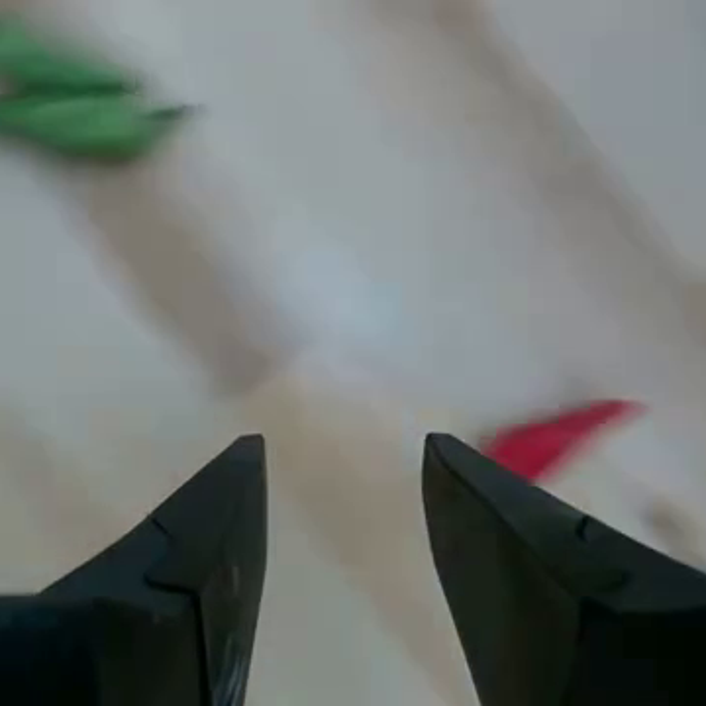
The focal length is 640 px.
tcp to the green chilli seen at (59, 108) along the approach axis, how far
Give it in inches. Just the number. 3.7
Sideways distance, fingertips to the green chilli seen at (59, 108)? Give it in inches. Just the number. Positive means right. -2.9
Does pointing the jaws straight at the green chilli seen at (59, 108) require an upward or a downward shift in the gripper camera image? up
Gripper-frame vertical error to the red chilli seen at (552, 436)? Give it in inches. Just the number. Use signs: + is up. -1.1
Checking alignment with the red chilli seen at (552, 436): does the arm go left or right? right
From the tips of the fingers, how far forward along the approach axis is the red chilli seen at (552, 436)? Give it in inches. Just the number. 2.5
